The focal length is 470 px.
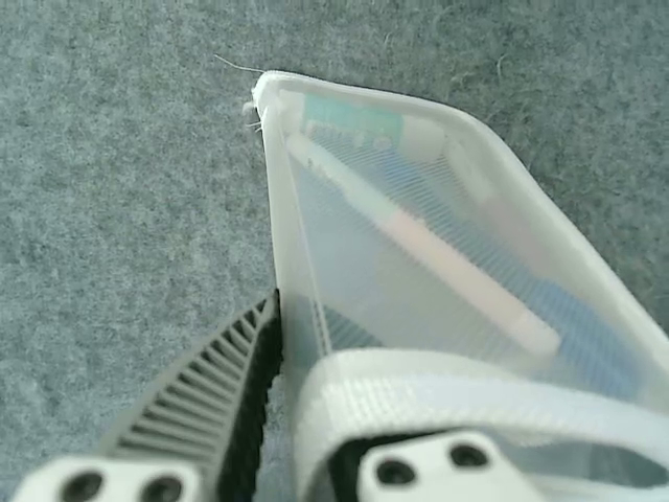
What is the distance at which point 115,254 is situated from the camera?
25.6 cm

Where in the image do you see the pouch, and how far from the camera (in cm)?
(419,230), 23.0 cm

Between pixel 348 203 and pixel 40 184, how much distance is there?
0.538 ft

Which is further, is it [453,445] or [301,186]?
[301,186]

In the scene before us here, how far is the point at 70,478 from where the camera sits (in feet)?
0.230

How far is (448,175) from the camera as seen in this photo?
0.257m

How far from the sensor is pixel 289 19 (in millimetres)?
260

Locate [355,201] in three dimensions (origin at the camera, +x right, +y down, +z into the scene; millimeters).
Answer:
(11, -26, 230)

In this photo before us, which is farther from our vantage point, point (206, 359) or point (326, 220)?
point (326, 220)

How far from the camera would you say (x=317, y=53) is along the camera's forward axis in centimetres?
26.3

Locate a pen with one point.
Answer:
[439,263]

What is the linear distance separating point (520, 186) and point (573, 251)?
0.048 metres

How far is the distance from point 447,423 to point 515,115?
0.241 meters

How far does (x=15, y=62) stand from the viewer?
0.801ft

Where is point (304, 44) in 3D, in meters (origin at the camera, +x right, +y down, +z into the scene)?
(-0.016, -0.116, 0.262)

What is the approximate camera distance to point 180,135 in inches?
10.09

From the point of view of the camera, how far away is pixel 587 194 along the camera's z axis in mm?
285

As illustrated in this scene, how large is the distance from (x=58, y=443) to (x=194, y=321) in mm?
99

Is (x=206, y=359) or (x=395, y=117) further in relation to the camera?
(x=395, y=117)
